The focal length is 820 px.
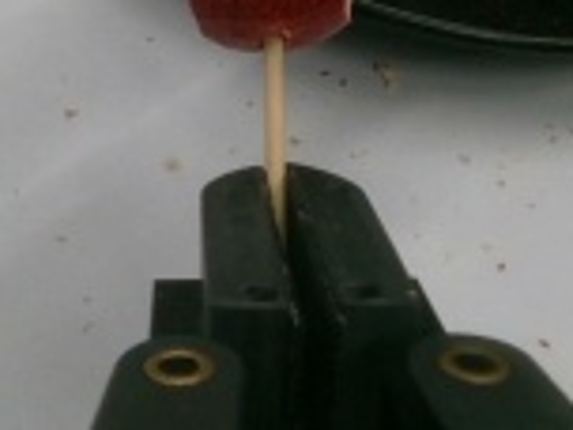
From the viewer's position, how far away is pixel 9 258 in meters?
0.14

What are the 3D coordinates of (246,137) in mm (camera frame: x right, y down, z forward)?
(-9, -16, 172)

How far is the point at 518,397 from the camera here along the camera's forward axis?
0.220 feet

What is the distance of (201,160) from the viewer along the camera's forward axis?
16.6 cm

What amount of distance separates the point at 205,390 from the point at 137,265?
0.08 meters

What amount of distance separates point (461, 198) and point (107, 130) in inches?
2.93

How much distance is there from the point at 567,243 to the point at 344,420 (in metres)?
0.11

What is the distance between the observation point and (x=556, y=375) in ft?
0.51

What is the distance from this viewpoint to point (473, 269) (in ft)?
0.54

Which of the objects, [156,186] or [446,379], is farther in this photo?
[156,186]

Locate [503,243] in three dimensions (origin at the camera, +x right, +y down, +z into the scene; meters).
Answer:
(0.043, 0.005, 0.170)

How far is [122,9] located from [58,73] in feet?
0.08

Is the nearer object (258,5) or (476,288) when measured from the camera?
(258,5)

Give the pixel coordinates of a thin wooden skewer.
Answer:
[269, 115]

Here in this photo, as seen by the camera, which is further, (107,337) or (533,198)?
(533,198)

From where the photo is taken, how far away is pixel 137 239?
152 millimetres

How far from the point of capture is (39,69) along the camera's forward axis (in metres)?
0.17

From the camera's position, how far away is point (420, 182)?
0.572 ft
